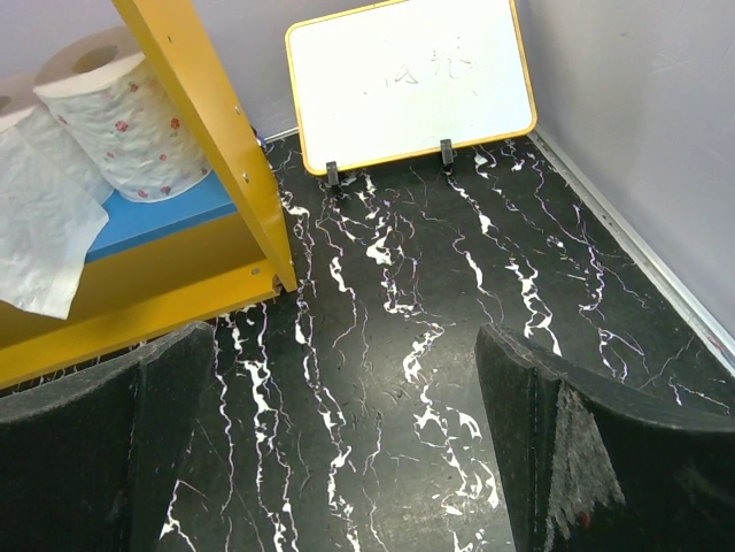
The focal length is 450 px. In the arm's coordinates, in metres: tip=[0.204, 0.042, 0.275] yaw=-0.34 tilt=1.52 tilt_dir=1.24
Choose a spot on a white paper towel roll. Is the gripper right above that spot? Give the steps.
White paper towel roll: at (98, 85)
Where the gripper would land: (428, 496)
Gap right in the image ≈ -0.197 m
Gap up in the image ≈ 0.244 m
Image right, in the arm's axes = (cos(yaw), sin(yaw)) = (cos(-0.34), sin(-0.34)) = (0.943, -0.333)
Image up, in the arm's axes = (-sin(yaw), cos(yaw)) = (0.333, 0.943)
Move = gap right × image right + gap up × image up = -0.197 × (0.943, -0.333) + 0.244 × (0.333, 0.943) = (-0.105, 0.296) m
New position = tip + move = (0.204, 0.042) + (-0.105, 0.296) = (0.099, 0.338) m
Length of the move = √((-0.105)² + 0.296²) = 0.314 m
Lined up (within 0.02 m)? 0.314 ≥ 0.02, so no
